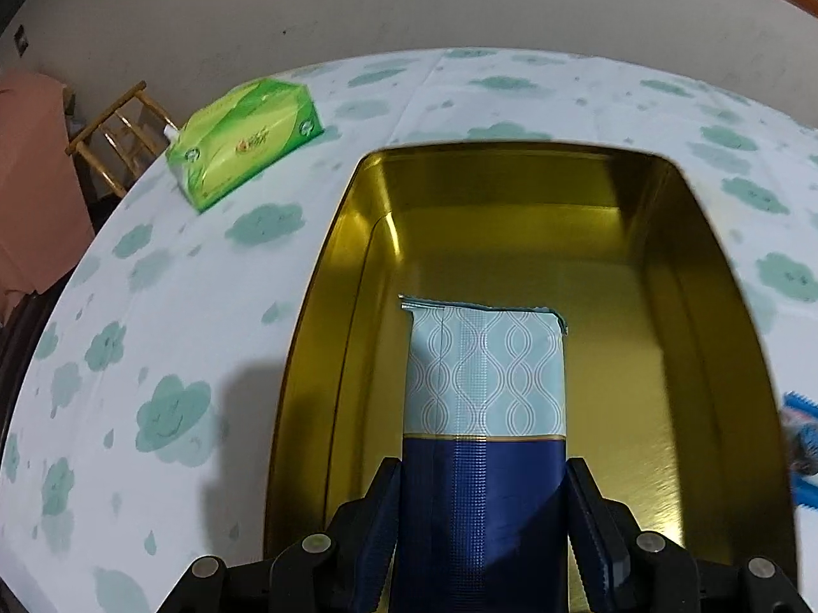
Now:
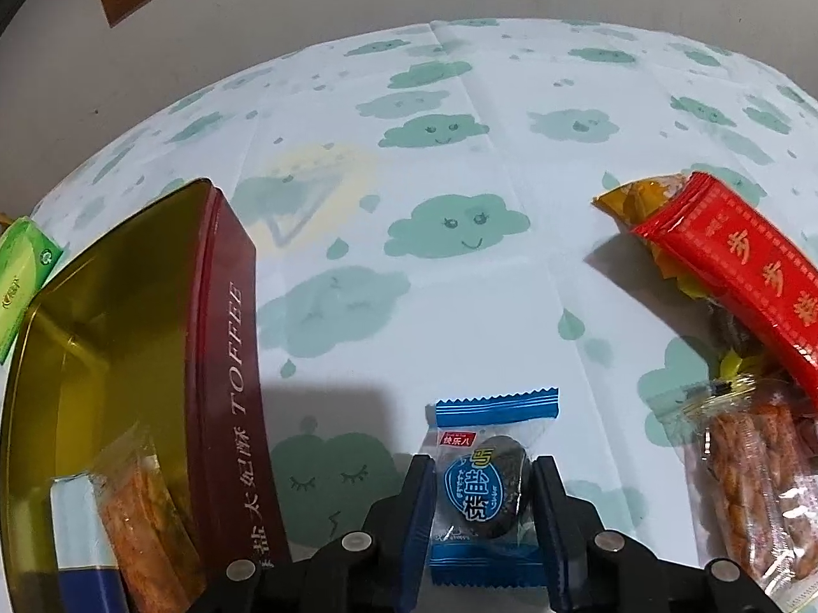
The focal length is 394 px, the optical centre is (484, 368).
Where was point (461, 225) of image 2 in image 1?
[794, 280]
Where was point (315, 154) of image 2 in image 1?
hidden
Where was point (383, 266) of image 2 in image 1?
[759, 288]
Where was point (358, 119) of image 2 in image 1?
[693, 156]
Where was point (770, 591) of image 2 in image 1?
out of view
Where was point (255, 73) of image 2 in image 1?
[547, 60]
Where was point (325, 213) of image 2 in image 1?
hidden
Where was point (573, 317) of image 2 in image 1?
out of view
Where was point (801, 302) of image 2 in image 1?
out of view
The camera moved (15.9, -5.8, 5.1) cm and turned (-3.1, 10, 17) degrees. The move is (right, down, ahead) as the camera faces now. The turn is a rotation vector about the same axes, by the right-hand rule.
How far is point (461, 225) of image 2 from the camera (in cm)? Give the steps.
In image 1: (794, 280)
Lens distortion: too large to triangulate
Depth ≈ 18.0 cm
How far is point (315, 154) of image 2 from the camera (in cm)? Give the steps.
In image 1: hidden, so can't triangulate
Depth ≈ 21.0 cm
